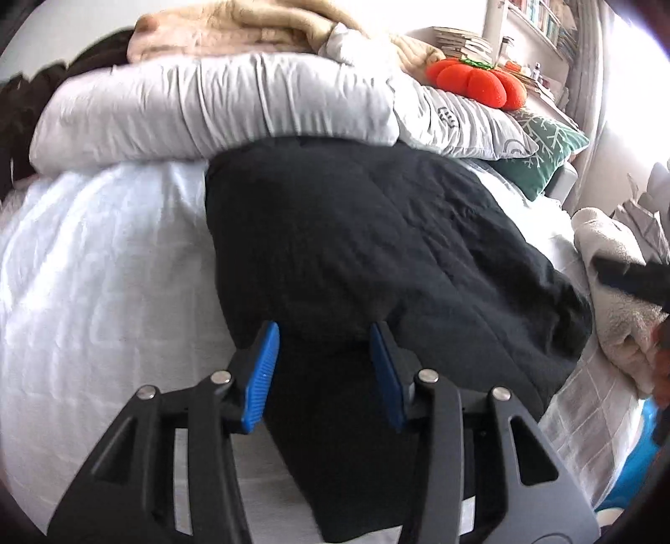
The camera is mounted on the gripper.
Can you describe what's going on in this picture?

A black gripper with blue pads on its fingertips is held over a bed with light grey bedding, where a dark piece of fabric is spread out. Pillows and soft blankets are piled at the far side, along with a plush that looks like tomatoes. Shelves of books and a bright curtained area are in the background, and part of another dark tool shows at the right edge.

how much deeper in the frame is the black jacket at (377, 250) than point (282, 391)
I need it in inches.

1.8

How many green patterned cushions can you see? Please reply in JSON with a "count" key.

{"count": 1}

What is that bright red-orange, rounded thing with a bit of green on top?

It looks like a plush cushion shaped like tomatoes.

